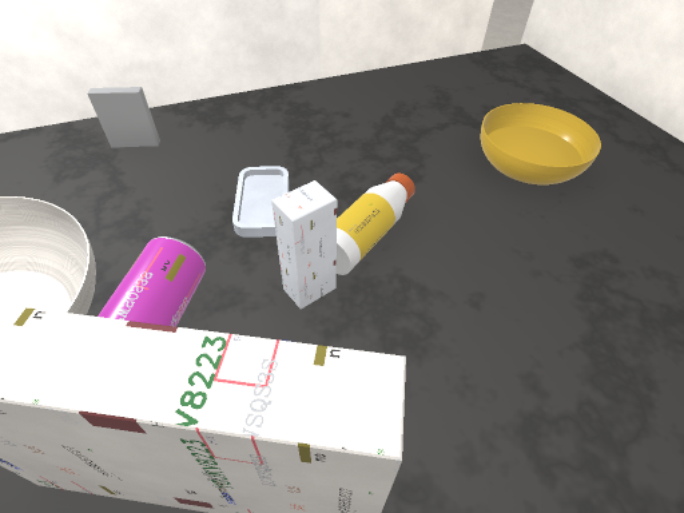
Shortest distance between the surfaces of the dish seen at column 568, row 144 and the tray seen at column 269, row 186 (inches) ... 9.1
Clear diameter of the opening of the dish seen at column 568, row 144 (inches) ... 5.1
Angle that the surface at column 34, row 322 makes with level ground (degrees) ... 0
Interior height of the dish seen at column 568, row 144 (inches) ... 1.1
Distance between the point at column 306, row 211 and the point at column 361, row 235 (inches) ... 3.7
